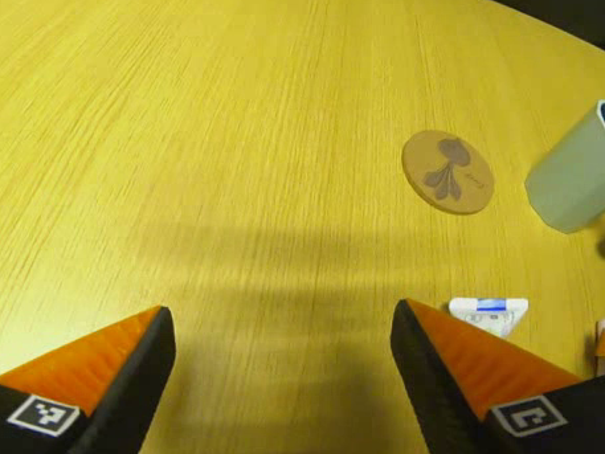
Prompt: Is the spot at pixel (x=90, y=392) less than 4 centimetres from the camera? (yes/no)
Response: No.

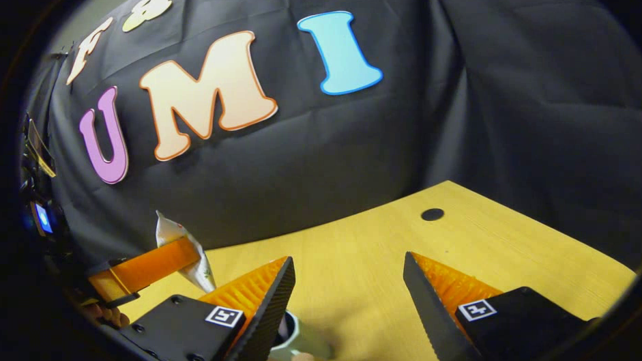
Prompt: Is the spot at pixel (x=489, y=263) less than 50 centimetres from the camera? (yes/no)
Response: Yes.

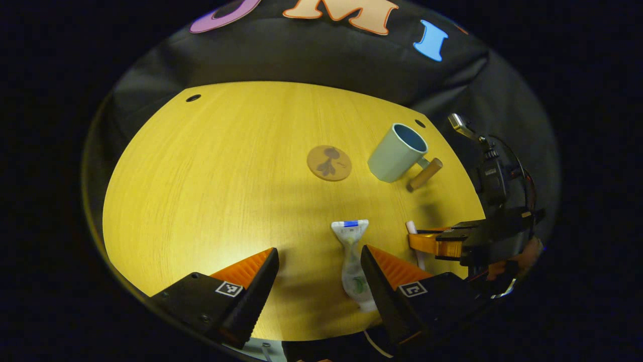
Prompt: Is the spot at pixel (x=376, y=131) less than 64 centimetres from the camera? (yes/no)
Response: Yes.

